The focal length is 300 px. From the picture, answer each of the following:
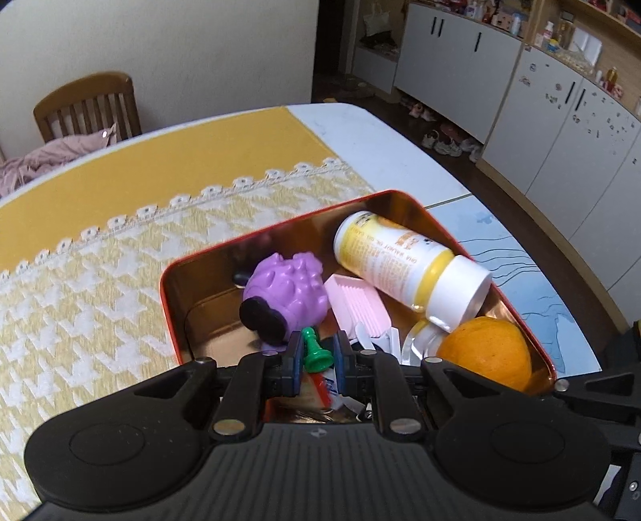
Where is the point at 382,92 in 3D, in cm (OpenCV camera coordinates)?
(56.7, -154.2, 228.9)

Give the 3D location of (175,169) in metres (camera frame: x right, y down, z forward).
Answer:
(-0.166, -0.113, 0.307)

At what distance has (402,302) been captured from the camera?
18.0cm

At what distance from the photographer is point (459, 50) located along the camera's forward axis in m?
1.44

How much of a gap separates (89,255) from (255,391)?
0.844 feet

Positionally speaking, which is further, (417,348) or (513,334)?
(417,348)

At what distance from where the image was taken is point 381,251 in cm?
18.3

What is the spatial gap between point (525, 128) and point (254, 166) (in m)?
1.78

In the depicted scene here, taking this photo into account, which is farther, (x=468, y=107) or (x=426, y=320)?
(x=468, y=107)

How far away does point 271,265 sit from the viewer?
0.578 ft

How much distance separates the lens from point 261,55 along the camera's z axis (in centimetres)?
89.4

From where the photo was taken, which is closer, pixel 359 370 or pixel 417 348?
pixel 359 370

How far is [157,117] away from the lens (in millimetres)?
877

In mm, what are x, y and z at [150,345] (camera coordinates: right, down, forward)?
(-121, 57, 189)

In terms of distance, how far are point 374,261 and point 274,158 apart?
0.21 metres

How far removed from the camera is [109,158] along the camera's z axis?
1.053 feet

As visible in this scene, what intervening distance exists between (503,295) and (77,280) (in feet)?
1.12

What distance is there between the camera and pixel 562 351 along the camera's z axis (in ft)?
0.69

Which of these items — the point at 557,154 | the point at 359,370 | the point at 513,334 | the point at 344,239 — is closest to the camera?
the point at 359,370

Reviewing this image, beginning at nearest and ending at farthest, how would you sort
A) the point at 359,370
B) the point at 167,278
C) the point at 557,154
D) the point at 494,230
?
the point at 359,370
the point at 167,278
the point at 494,230
the point at 557,154

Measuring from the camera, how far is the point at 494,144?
5.187 feet

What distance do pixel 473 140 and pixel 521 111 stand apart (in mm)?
495

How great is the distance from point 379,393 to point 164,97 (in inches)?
44.71
